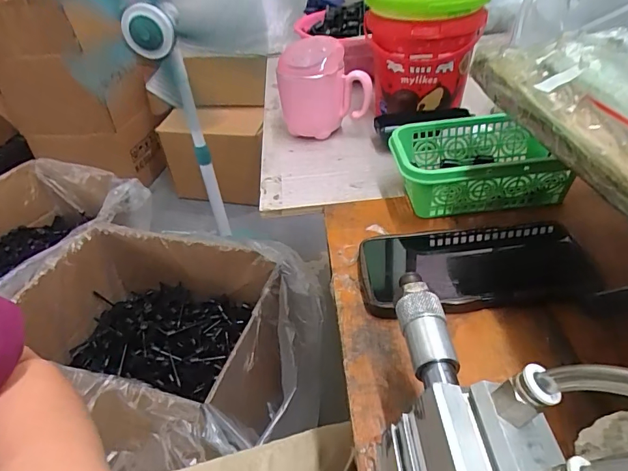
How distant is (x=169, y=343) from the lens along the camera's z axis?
0.806 metres

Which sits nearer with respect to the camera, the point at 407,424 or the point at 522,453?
the point at 522,453

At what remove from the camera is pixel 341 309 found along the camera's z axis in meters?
0.323

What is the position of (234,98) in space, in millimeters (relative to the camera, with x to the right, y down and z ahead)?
(-289, -500, 1582)

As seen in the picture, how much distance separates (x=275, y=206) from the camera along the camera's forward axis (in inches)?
17.20

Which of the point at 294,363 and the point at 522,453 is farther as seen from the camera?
the point at 294,363

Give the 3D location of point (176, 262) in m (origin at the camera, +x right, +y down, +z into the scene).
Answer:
(-0.279, 0.055, 0.878)

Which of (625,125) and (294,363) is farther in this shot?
(294,363)

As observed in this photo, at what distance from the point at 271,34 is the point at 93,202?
2.596ft

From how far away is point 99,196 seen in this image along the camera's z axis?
1122mm

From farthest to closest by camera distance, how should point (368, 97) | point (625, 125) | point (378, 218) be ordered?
point (368, 97) > point (378, 218) > point (625, 125)

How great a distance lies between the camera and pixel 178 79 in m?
1.038

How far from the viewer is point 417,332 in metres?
0.215

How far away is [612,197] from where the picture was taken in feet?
0.639

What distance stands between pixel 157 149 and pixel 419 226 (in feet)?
5.542

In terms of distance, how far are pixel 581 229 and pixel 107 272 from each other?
868mm

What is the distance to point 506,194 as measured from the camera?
37.8 centimetres

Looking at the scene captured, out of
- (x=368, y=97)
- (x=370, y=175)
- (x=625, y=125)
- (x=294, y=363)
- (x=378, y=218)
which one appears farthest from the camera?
(x=294, y=363)

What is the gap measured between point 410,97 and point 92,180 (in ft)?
2.960

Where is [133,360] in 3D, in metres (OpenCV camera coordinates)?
(-0.348, 0.241, 0.835)

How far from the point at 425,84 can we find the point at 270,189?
0.215m

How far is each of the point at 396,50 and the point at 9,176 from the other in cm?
116.7

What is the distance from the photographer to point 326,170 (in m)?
0.485
